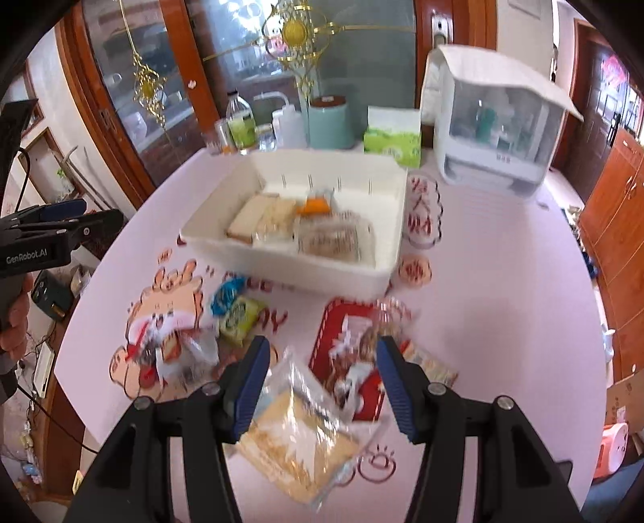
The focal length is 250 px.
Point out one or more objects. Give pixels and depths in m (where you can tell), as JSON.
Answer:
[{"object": "clear pale-cracker bag", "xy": [298, 435]}, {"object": "green packet", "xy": [240, 316], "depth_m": 0.314}, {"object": "red pack", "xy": [350, 342], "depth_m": 0.296}, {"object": "white tray", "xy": [397, 209]}]

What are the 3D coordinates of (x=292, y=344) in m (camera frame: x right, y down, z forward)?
(-0.039, 0.086, 0.302)

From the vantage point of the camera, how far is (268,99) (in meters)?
0.567

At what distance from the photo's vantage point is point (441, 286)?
32.3 cm

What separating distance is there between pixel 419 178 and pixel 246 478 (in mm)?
597

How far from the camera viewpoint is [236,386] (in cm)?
7.9

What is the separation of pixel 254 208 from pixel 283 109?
11.42 inches

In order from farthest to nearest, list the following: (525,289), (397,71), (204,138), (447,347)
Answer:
(204,138) > (397,71) > (525,289) > (447,347)

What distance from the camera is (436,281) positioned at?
328 mm

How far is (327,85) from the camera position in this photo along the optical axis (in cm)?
50.4

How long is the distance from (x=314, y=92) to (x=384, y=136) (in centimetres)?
25.5

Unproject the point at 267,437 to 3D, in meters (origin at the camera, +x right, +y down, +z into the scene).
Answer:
(-0.055, 0.159, 0.203)

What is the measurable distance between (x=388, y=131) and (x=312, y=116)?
0.181 meters

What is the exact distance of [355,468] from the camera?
20.9 cm

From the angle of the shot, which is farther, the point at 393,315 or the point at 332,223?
the point at 332,223

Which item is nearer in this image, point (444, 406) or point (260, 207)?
point (444, 406)

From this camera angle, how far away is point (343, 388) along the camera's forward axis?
0.247 m

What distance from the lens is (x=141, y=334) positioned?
33.0cm
